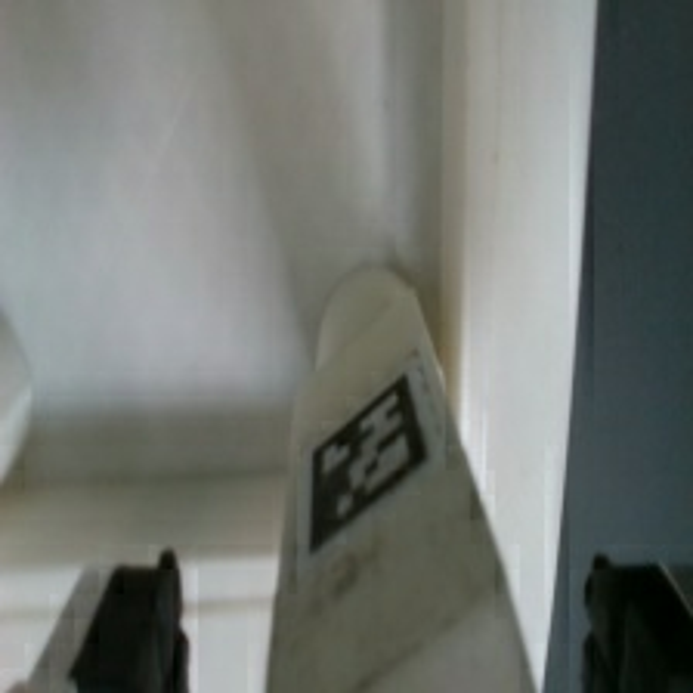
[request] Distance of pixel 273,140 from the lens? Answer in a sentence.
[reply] The distance from the camera to pixel 273,140 comes out to 13.1cm.
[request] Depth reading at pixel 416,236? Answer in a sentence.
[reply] The estimated depth of pixel 416,236 from the camera is 13.6cm.
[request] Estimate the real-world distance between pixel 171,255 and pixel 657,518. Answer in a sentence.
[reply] As the crow flies, pixel 171,255 to pixel 657,518 is 15.8cm.
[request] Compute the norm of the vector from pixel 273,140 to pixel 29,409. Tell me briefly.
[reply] Straight-line distance, pixel 273,140 to pixel 29,409: 8.4cm.
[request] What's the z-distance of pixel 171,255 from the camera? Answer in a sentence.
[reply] The camera is separated from pixel 171,255 by 13.6cm.
